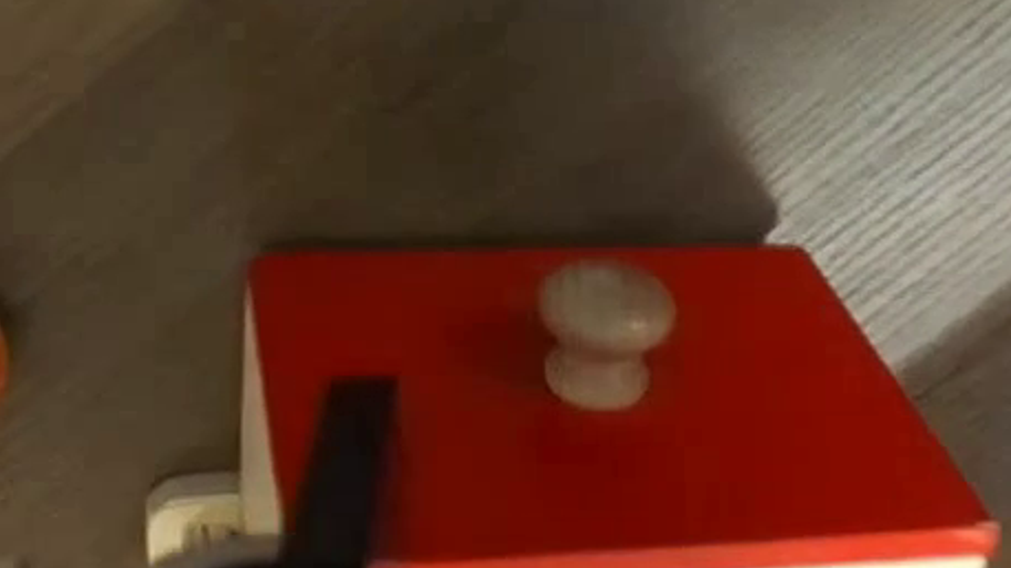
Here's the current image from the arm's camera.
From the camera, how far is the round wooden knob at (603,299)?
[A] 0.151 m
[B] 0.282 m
[B] 0.282 m

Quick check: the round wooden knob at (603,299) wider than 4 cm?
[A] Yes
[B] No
[B] No

